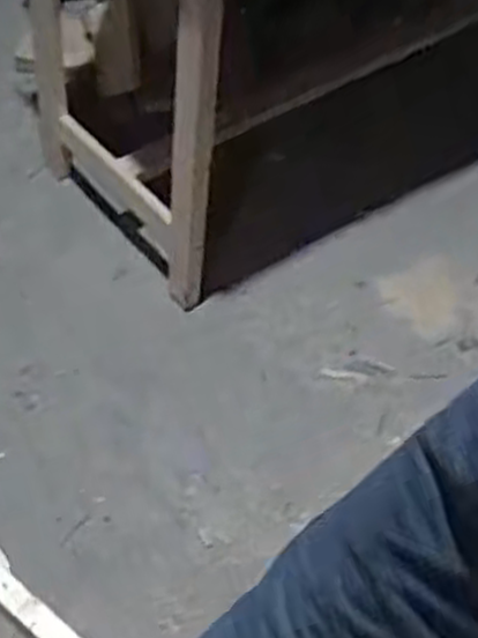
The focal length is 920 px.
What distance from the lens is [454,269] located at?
210.7cm

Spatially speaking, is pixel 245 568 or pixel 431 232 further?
pixel 431 232

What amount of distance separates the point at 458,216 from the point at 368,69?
40.7 centimetres

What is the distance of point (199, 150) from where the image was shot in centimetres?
162.6

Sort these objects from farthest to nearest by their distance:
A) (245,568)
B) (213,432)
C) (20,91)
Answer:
1. (20,91)
2. (213,432)
3. (245,568)

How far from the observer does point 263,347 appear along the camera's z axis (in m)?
1.862

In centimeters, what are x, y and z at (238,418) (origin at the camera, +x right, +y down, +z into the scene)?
(-0.2, 19.4, 177.9)

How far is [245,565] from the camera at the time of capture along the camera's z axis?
1545mm

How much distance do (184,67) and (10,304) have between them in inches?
26.43

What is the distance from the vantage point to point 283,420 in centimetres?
179.3

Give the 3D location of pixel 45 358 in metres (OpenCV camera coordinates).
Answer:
(-0.388, 0.079, 1.821)

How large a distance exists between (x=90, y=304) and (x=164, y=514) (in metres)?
0.533

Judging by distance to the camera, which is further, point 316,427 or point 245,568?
point 316,427

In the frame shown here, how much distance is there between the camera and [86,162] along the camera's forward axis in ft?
7.029

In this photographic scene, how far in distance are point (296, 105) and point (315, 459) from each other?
2.660 feet

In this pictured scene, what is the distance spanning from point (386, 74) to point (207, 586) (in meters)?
1.304

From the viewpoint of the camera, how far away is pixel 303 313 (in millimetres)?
1915

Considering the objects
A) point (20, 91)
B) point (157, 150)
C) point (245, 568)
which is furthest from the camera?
point (20, 91)

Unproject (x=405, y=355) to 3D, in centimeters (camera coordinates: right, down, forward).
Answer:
(32.4, 7.8, 189.1)

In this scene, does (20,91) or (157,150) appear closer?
(157,150)

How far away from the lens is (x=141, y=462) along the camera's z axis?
1691 mm

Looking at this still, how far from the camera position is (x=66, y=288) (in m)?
1.999

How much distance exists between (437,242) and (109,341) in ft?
2.473
